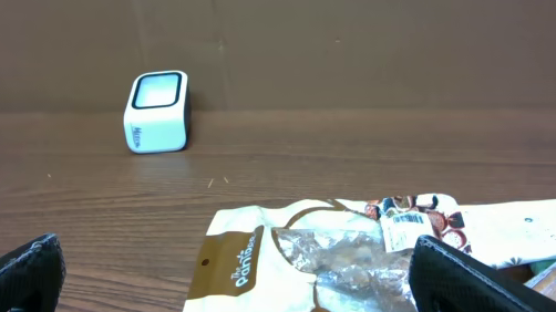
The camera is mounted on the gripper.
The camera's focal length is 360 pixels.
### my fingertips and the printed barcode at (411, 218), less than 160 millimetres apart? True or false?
False

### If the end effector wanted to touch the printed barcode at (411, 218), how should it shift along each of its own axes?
Right by 149 millimetres, down by 129 millimetres, forward by 173 millimetres

